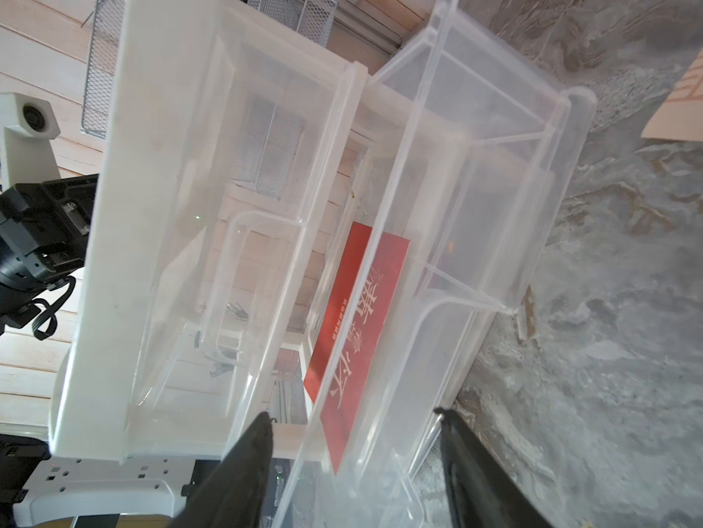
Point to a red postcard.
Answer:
(355, 333)

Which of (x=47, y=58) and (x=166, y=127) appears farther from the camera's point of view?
(x=47, y=58)

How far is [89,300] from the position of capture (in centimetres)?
13.9

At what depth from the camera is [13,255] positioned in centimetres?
24.0

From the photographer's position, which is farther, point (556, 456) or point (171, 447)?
point (171, 447)

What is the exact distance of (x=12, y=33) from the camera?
495 mm

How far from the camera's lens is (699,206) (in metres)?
0.117

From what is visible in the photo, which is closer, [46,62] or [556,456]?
[556,456]

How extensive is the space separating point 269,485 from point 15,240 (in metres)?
0.296

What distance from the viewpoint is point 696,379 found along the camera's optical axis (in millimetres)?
108

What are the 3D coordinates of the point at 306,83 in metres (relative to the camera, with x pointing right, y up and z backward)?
(-0.024, 0.090, -0.157)

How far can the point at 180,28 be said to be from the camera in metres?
0.123

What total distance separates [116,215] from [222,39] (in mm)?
88

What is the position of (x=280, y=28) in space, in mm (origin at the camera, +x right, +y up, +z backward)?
(-33, 104, -140)

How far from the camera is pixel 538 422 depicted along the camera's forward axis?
0.157 metres

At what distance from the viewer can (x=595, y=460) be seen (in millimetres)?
130

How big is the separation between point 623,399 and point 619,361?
15 millimetres

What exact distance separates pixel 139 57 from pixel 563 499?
0.858 ft

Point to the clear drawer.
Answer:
(479, 183)
